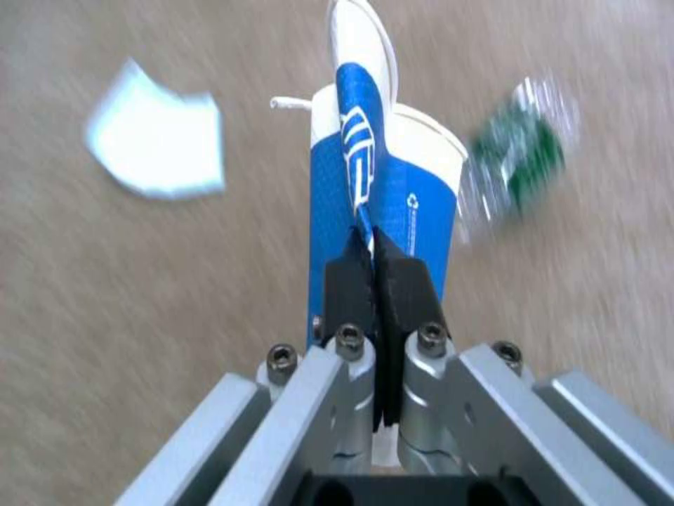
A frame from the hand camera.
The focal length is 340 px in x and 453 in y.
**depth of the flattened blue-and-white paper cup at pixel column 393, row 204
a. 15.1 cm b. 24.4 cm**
a

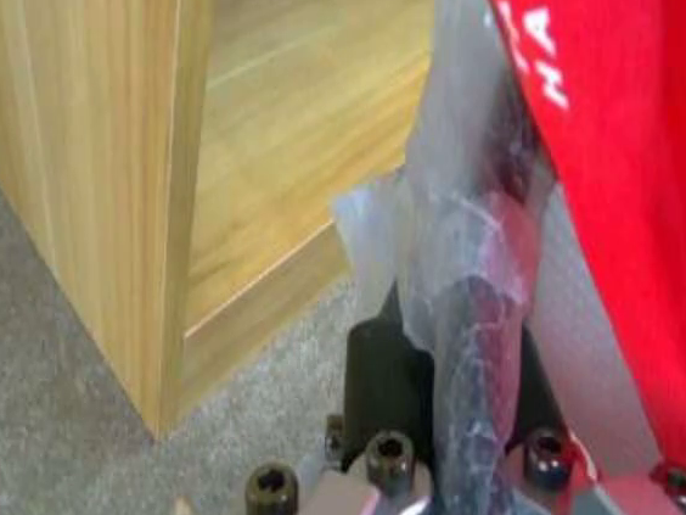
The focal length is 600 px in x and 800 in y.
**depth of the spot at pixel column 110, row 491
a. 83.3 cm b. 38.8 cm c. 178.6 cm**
b

